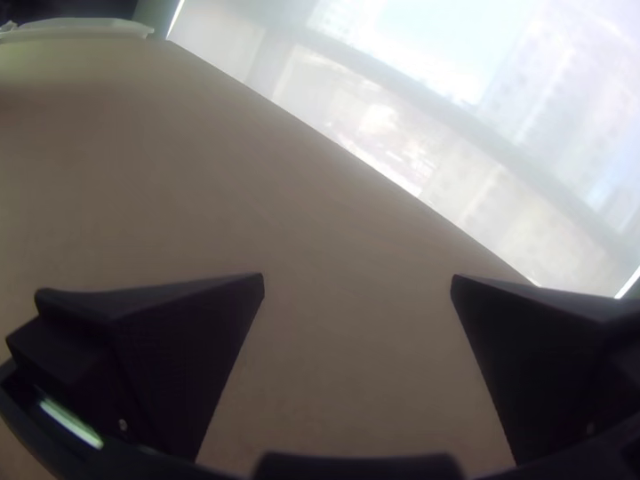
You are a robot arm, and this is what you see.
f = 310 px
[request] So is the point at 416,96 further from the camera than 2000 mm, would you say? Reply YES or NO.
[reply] NO
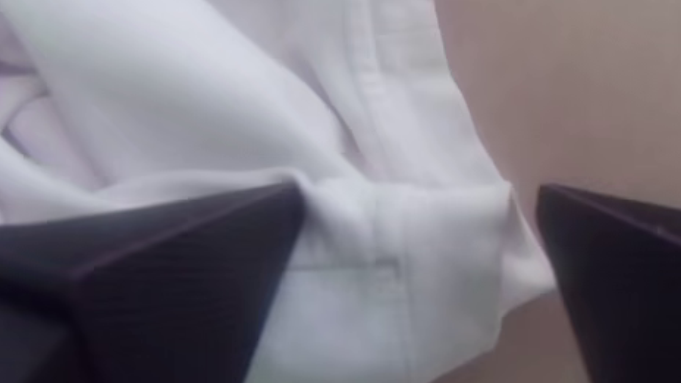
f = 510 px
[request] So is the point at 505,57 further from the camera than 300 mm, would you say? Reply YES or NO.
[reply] NO
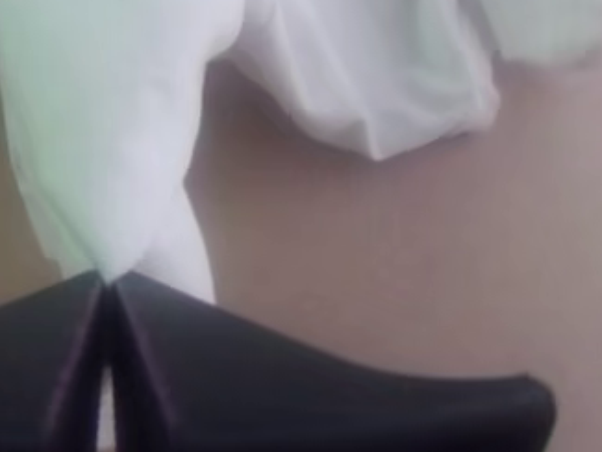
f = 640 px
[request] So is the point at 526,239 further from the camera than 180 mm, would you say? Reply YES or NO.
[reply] YES
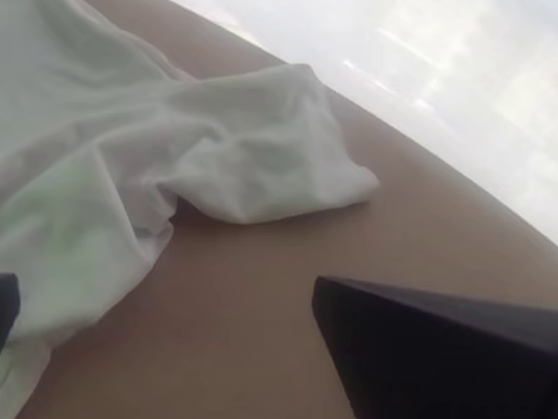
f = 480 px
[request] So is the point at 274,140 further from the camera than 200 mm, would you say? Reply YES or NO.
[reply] YES
